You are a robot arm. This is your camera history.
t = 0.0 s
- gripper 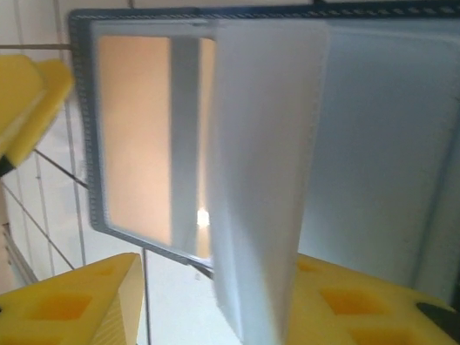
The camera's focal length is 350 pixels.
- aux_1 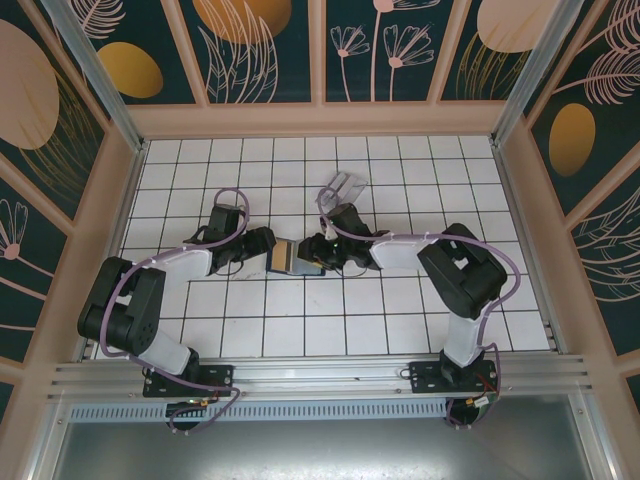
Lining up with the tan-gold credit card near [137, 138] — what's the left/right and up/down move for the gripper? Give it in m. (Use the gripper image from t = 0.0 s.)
0.027 metres left, then 0.011 metres up
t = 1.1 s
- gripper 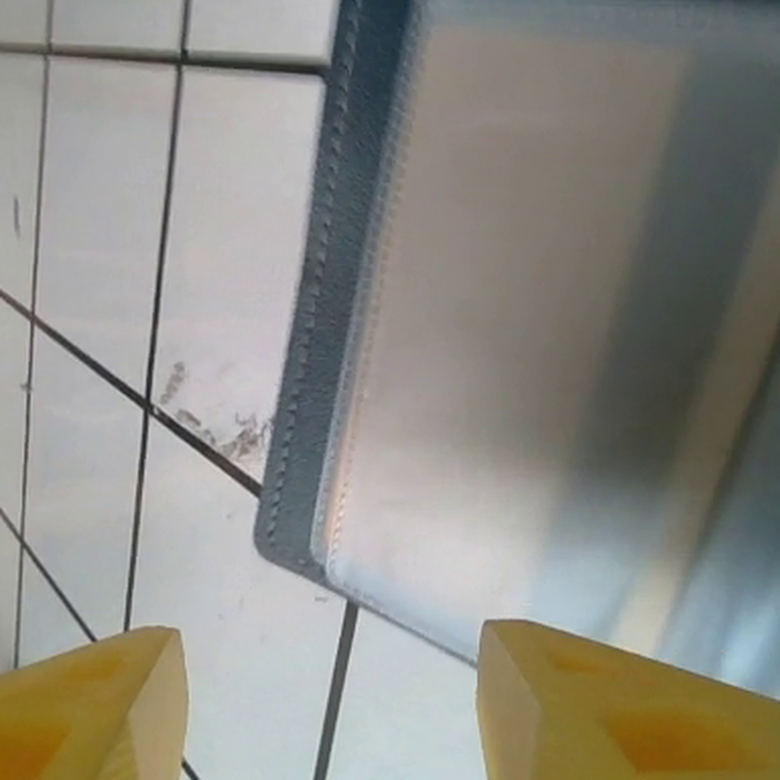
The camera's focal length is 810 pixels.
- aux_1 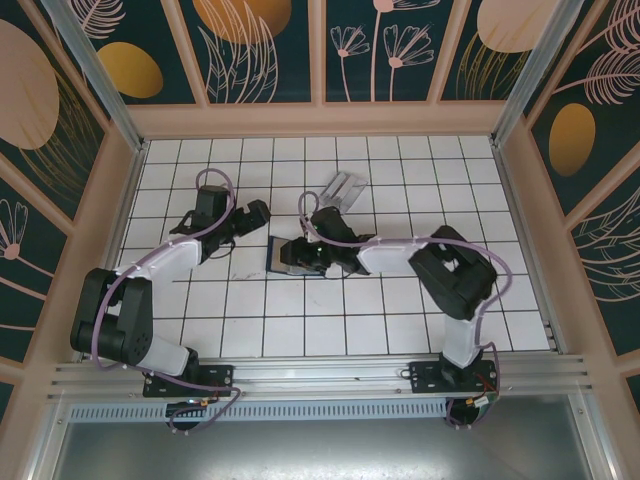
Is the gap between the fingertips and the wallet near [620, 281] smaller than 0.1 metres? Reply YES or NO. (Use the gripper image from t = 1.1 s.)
YES
